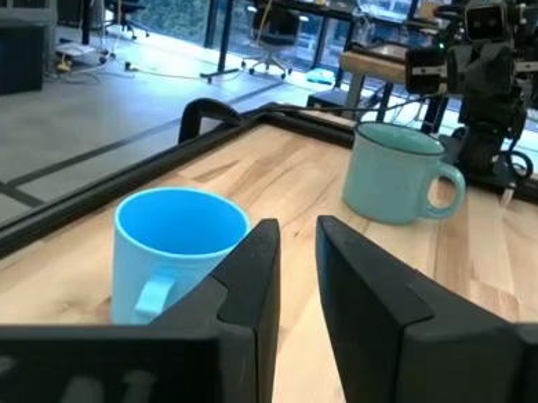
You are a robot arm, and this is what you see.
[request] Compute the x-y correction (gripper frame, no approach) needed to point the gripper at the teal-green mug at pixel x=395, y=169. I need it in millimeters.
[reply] 148 mm to the right, 128 mm down.
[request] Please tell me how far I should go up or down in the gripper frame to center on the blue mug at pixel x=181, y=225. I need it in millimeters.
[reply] 103 mm down.
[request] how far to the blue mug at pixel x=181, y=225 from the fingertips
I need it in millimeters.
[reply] 231 mm.
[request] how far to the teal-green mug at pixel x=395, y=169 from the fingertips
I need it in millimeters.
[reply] 424 mm.
